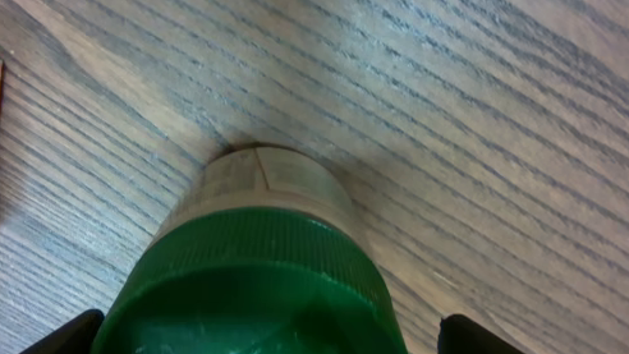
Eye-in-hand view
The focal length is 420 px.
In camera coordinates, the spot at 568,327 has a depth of 0.185 metres.
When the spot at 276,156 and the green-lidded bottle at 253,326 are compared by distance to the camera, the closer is the green-lidded bottle at 253,326.
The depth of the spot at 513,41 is 0.147 metres.
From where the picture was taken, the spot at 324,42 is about 0.142 metres away.
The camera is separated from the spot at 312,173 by 0.144 metres.
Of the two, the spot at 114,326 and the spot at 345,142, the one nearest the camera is the spot at 114,326.
